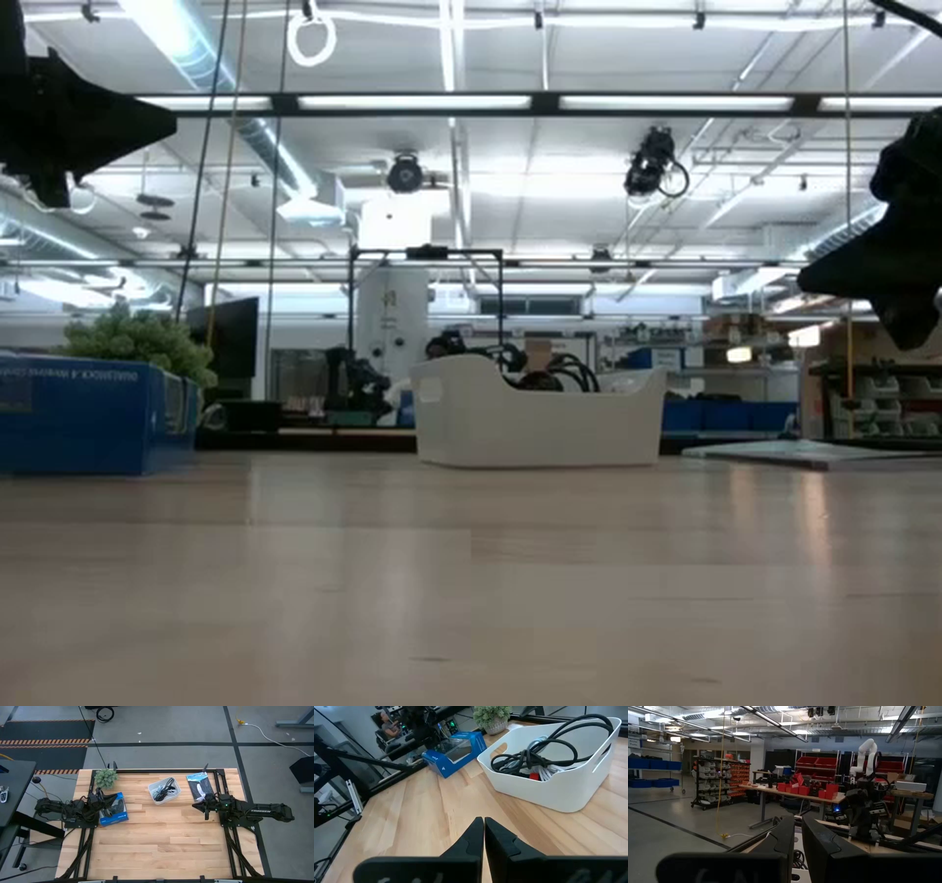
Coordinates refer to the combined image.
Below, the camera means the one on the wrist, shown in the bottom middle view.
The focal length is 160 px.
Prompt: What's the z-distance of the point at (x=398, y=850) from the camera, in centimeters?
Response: That's 33 cm.

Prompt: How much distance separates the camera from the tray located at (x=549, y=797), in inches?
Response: I'd say 9 in.

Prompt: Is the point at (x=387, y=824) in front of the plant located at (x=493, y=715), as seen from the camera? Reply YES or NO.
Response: YES

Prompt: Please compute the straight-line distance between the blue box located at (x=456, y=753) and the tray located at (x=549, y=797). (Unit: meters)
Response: Approximately 0.36 m.

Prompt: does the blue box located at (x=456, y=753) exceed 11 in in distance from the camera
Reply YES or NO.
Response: YES

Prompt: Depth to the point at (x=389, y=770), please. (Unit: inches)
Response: About 29 in from the camera.

